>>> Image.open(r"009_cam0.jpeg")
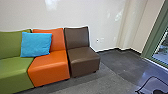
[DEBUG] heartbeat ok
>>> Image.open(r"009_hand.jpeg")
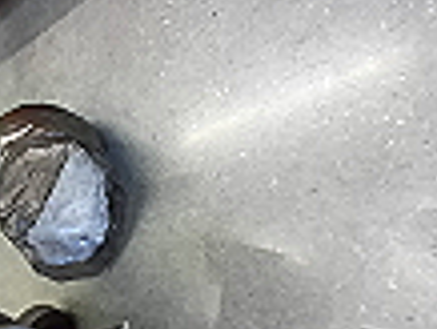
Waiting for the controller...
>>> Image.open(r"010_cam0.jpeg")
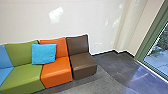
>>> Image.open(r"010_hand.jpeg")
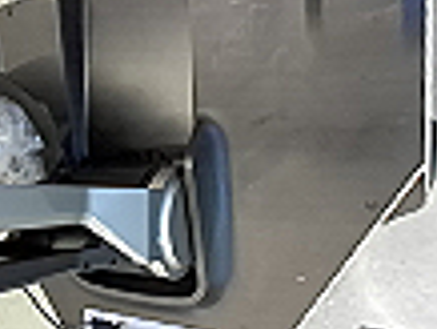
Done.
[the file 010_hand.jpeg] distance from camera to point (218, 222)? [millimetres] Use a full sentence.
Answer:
Point (218, 222) sits 401mm from the camera.
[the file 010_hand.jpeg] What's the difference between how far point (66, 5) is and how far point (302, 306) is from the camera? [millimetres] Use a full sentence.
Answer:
Taking point (302, 306) as the reference, point (66, 5) is farther away by 90mm.
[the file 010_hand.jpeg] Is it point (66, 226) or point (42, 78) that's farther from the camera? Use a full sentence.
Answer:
For point (66, 226) versus point (42, 78), the deeper object is point (42, 78).
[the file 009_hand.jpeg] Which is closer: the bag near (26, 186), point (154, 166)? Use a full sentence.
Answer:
In the comparison between the bag near (26, 186) and point (154, 166), the closer to the camera is the bag near (26, 186).
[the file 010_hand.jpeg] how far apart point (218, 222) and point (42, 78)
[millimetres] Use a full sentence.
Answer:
The 3D distance between point (218, 222) and point (42, 78) comes to 324mm.
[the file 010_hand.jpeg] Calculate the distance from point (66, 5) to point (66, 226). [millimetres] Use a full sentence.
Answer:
The direct distance between point (66, 5) and point (66, 226) works out to 330mm.
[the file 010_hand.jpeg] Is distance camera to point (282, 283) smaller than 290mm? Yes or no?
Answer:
no
